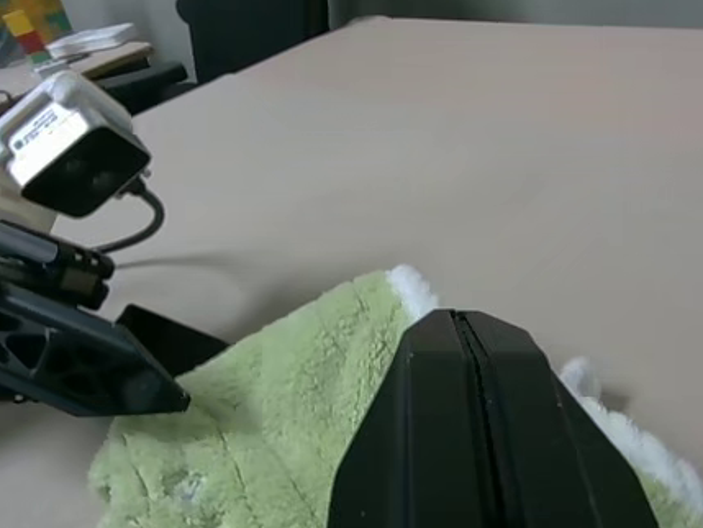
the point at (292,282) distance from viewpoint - 32 centimeters
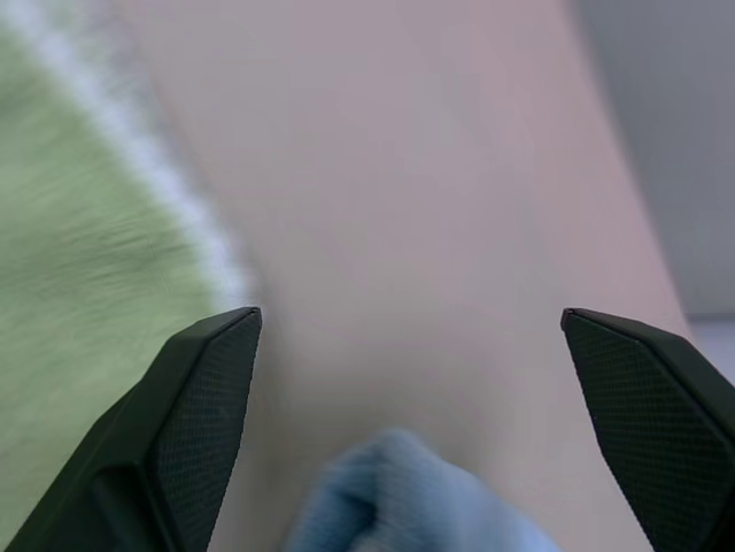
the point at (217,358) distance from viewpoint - 8 centimeters
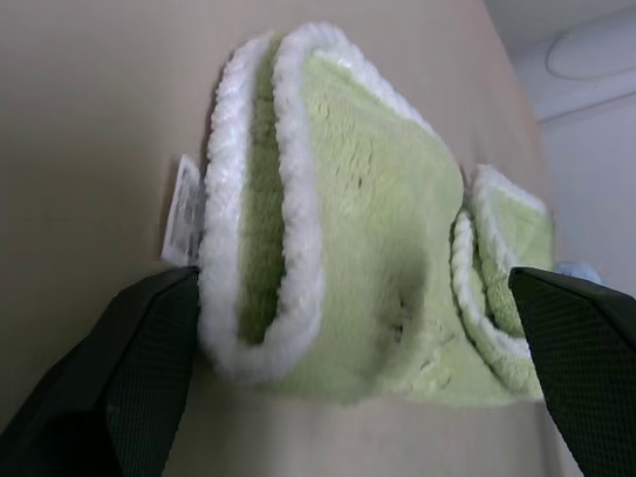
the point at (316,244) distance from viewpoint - 9 centimeters
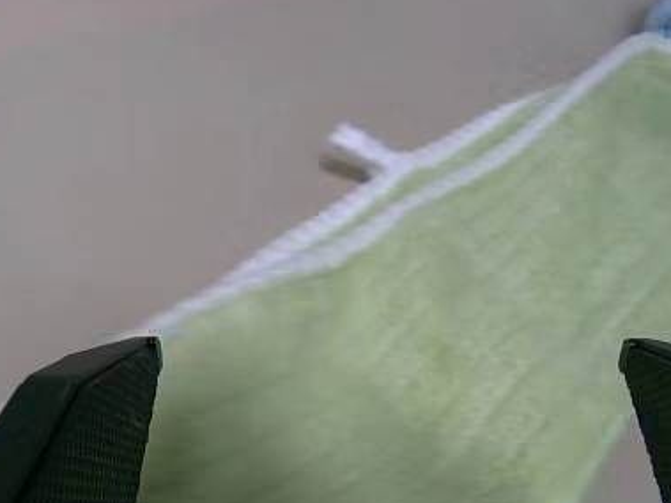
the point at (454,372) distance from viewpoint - 19 centimeters
